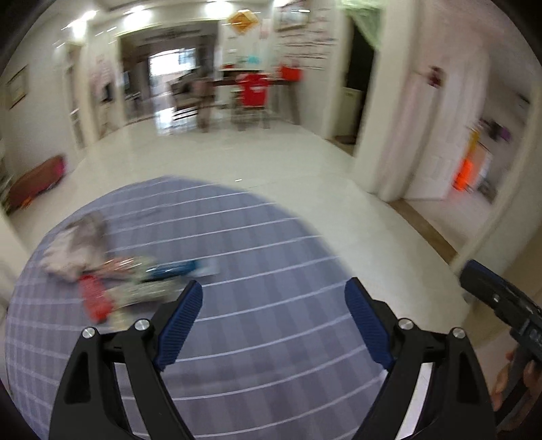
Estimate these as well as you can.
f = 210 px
In this photo, of the grey checked tablecloth located at 271,244 and the blue wrapper located at 176,269, the more distant one is the grey checked tablecloth.
From where the picture was taken, the red-covered chair located at 252,91 is about 2192 millimetres away.
The distance of the red-covered chair located at 252,91 from the spot at 345,71 is about 1199 millimetres.
The estimated depth of the spot at 316,283 from the camera is 214 millimetres.
The depth gap between the spot at 320,390 and the farther spot at 367,133 is 1274 millimetres.
The distance from the camera to the spot at 439,147 comes out to 1261 millimetres.
The image puts the spot at 190,275 at a depth of 207 millimetres.
Along the camera's viewing axis, the spot at 345,71 is 1894 millimetres out.
